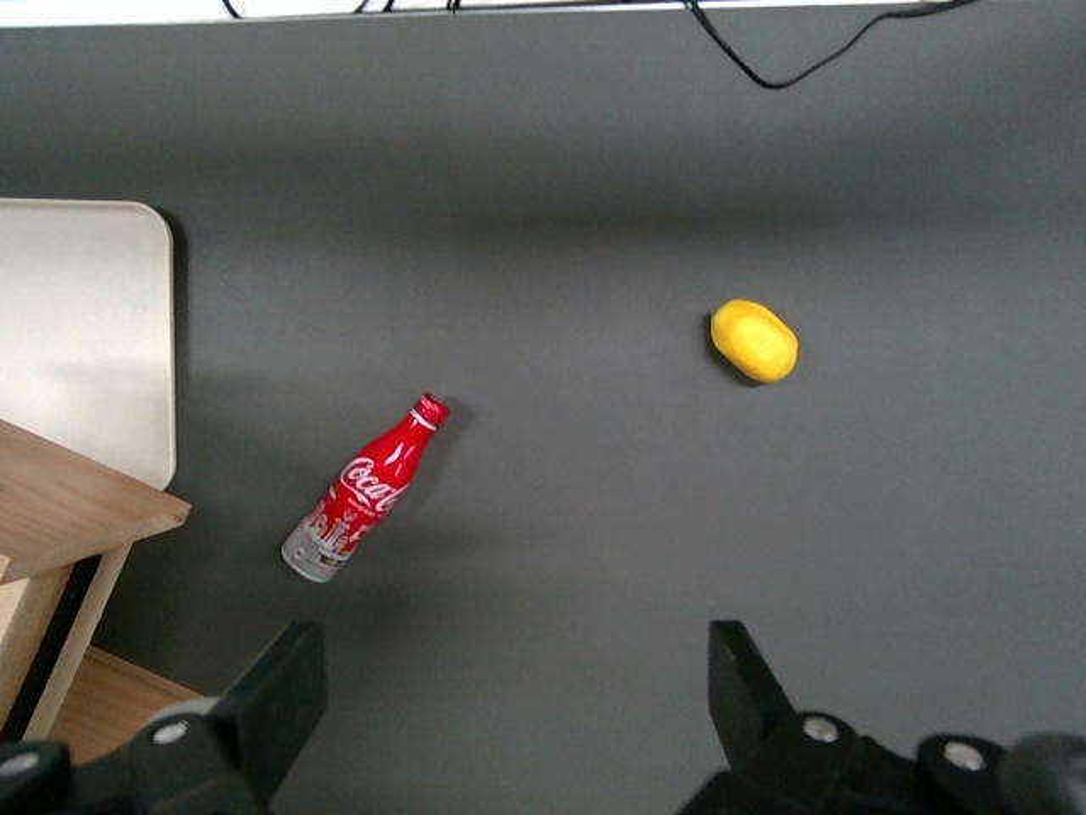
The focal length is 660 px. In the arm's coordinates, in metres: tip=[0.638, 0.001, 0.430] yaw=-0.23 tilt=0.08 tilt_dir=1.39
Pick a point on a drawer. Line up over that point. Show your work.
Drawer: at (77, 510)
Going straight down, the gripper lands at: (545, 441)
Offset right in the picture ≈ -0.262 m
Offset up in the picture ≈ -0.011 m
Picture right, in the arm's axes = (cos(yaw), sin(yaw)) = (cos(-0.23), sin(-0.23)) = (0.974, -0.228)
Picture up, in the arm's axes = (-sin(yaw), cos(yaw)) = (0.228, 0.974)
Move = offset right × picture right + offset up × picture up = -0.262 × (0.974, -0.228) + (-0.011) × (0.228, 0.974) = (-0.258, 0.049) m
New position = tip + move = (0.638, 0.001) + (-0.258, 0.049) = (0.380, 0.050) m
Distance to move = √((-0.258)² + 0.049²) = 0.263 m
Lined up before moving (within 0.02 m)? 0.263 ≥ 0.02, so no
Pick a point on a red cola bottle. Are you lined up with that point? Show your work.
Red cola bottle: at (362, 493)
Going straight down, the gripper lands at: (545, 441)
Offset right in the picture ≈ -0.157 m
Offset up in the picture ≈ -0.037 m
Picture right, in the arm's axes = (cos(yaw), sin(yaw)) = (cos(-0.23), sin(-0.23)) = (0.974, -0.228)
Picture up, in the arm's axes = (-sin(yaw), cos(yaw)) = (0.228, 0.974)
Move = offset right × picture right + offset up × picture up = -0.157 × (0.974, -0.228) + (-0.037) × (0.228, 0.974) = (-0.161, 0.000) m
New position = tip + move = (0.638, 0.001) + (-0.161, 0.000) = (0.477, 0.001) m
Distance to move = √((-0.161)² + 0.000²) = 0.161 m
Lined up (within 0.02 m)? 0.161 ≥ 0.02, so no
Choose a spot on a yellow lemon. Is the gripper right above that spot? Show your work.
Yellow lemon: at (754, 340)
Going straight down, the gripper lands at: (545, 441)
Offset right in the picture ≈ 0.178 m
Offset up in the picture ≈ 0.086 m
Picture right, in the arm's axes = (cos(yaw), sin(yaw)) = (cos(-0.23), sin(-0.23)) = (0.974, -0.228)
Picture up, in the arm's axes = (-sin(yaw), cos(yaw)) = (0.228, 0.974)
Move = offset right × picture right + offset up × picture up = 0.178 × (0.974, -0.228) + 0.086 × (0.228, 0.974) = (0.193, 0.043) m
New position = tip + move = (0.638, 0.001) + (0.193, 0.043) = (0.831, 0.044) m
Distance to move = √(0.193² + 0.043²) = 0.198 m
Lined up (within 0.02 m)? 0.198 ≥ 0.02, so no
